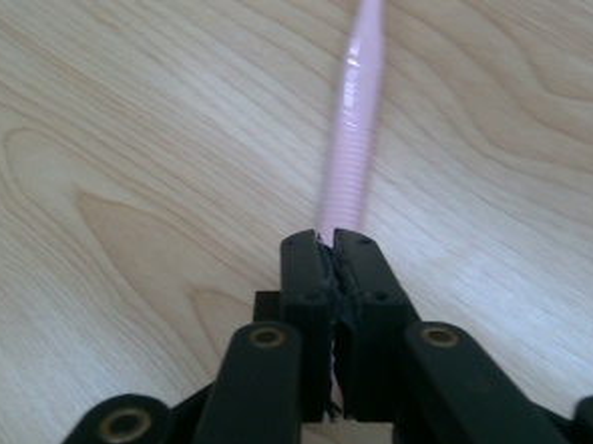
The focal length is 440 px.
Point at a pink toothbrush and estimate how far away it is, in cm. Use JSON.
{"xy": [350, 139], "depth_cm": 13.9}
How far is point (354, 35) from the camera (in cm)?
15.0
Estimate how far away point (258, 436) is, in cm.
5.1
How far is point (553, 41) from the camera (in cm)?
13.9
